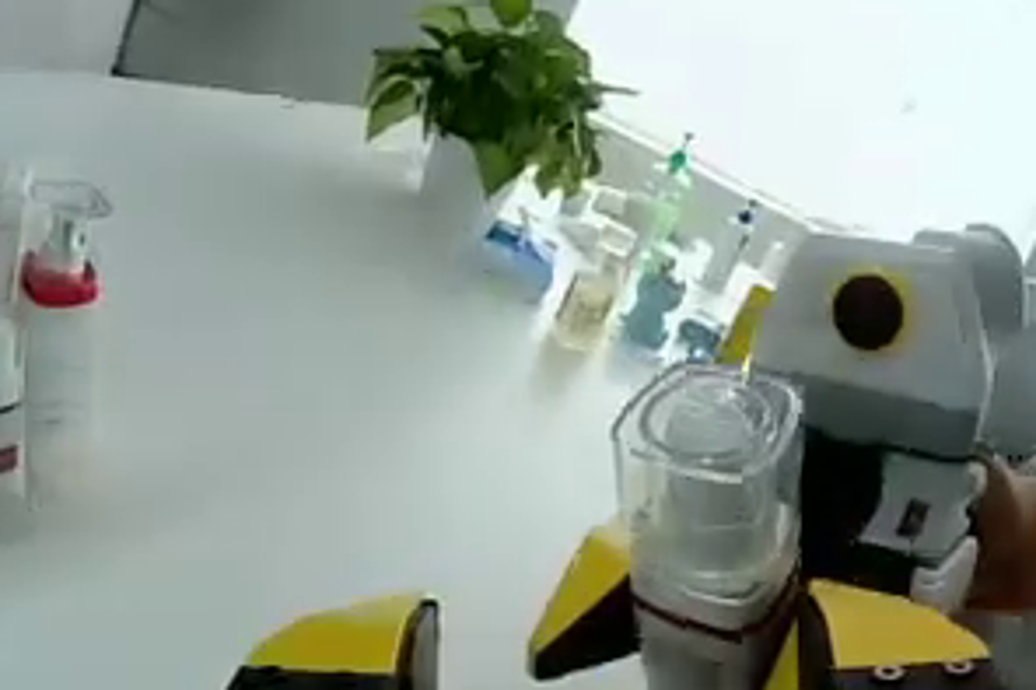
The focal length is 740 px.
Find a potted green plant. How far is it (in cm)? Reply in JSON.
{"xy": [498, 85], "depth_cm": 101.4}
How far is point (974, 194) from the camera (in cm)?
217.7
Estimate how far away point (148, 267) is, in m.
0.56
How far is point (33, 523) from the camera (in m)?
0.27
